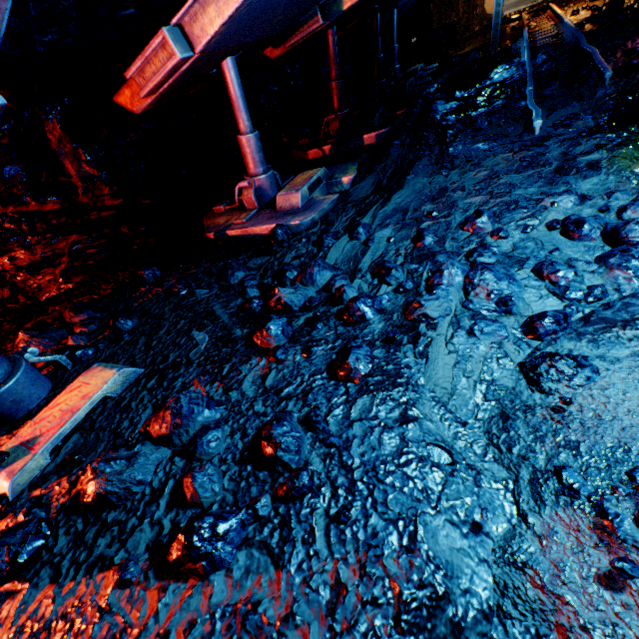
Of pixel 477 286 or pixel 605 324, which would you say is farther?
pixel 477 286

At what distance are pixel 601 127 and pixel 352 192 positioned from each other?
2.65 meters

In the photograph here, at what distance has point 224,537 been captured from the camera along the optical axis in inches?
45.0

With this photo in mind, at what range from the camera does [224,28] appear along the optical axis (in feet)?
8.13

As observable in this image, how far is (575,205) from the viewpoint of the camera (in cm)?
239

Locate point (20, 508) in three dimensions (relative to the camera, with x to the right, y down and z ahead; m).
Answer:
(-1.42, 0.90, 1.52)

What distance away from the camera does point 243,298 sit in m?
2.73

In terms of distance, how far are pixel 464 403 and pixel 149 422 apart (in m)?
1.63

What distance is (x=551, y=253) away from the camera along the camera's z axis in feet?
6.79

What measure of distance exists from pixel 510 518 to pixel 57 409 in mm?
2352

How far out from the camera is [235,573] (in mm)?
1107

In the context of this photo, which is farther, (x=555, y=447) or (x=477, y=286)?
(x=477, y=286)

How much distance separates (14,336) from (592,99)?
7.08 m

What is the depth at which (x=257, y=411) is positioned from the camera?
64.6 inches

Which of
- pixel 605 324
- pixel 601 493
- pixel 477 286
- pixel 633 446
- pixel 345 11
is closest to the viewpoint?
pixel 601 493

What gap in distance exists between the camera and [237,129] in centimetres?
680

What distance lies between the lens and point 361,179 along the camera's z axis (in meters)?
4.20

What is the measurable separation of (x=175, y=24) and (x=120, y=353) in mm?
2584

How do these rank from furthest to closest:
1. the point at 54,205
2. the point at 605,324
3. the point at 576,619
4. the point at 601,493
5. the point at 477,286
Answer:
the point at 54,205
the point at 477,286
the point at 605,324
the point at 601,493
the point at 576,619

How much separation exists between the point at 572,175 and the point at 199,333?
10.9 ft

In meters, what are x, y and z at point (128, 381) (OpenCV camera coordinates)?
(-1.22, 0.40, 2.04)

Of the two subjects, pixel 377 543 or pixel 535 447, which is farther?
pixel 535 447

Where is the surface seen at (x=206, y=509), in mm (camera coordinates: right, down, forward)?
(-463, 777, 1305)
